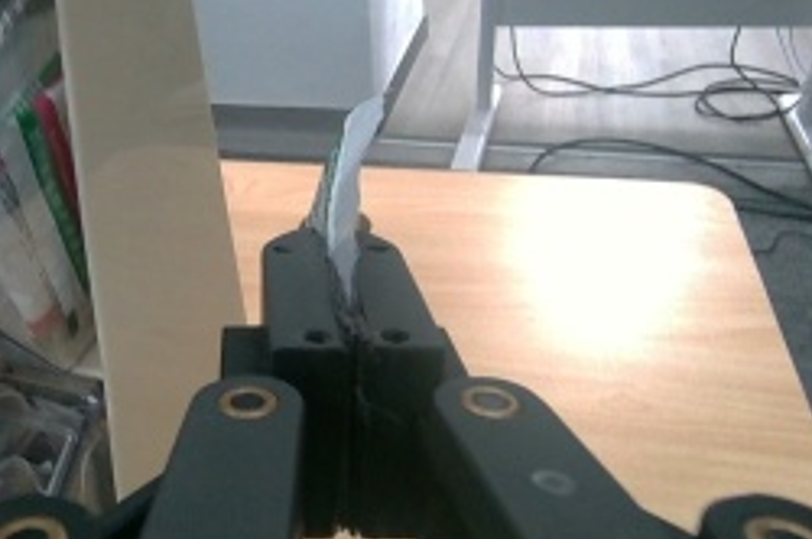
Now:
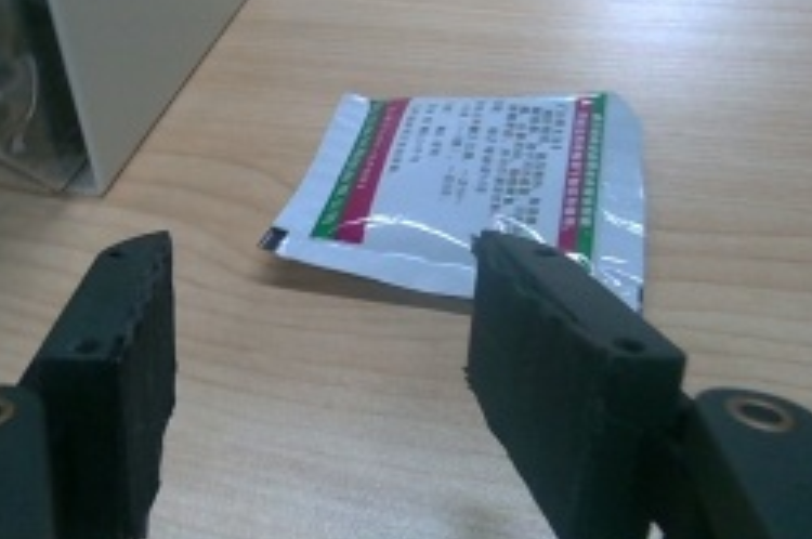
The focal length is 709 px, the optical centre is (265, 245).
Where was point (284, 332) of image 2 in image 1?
out of view
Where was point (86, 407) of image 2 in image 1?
on the gripper
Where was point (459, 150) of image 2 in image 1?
out of view
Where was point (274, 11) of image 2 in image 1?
hidden
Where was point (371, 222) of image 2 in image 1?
out of view
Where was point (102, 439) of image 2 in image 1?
on the gripper
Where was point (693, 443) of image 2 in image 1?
on the gripper
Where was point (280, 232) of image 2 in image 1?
out of view
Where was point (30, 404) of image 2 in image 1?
on the gripper
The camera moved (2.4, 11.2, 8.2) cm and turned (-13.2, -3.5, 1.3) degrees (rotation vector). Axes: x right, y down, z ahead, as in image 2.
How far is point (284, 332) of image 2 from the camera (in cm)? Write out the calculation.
In image 1: out of view, so can't triangulate
Estimated depth ≈ 16.8 cm
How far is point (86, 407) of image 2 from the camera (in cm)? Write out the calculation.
In image 1: it moves with the camera, so can't triangulate
Estimated depth ≈ 7.0 cm
